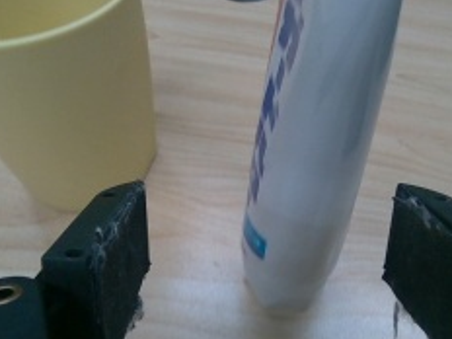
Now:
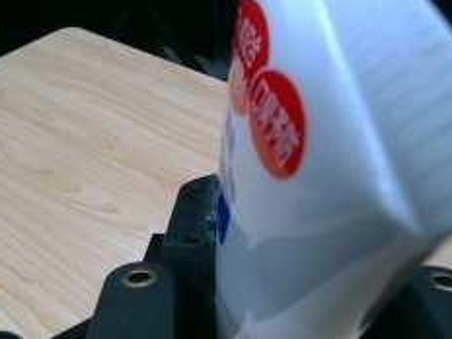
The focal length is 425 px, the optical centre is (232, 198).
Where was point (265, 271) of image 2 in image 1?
moved
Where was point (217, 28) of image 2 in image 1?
out of view
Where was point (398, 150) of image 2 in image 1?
moved
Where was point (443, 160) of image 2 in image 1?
moved
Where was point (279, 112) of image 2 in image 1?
moved
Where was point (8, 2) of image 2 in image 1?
out of view
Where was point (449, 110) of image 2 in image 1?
out of view
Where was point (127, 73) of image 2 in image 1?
out of view
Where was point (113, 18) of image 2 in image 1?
out of view
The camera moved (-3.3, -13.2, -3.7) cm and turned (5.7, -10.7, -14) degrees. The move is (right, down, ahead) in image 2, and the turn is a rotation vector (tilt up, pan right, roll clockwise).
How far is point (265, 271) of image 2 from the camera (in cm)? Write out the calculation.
In image 1: it moved, so can't triangulate
Depth by eye ≈ 6.7 cm
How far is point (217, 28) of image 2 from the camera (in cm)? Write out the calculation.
In image 1: out of view, so can't triangulate
Depth by eye ≈ 168.0 cm
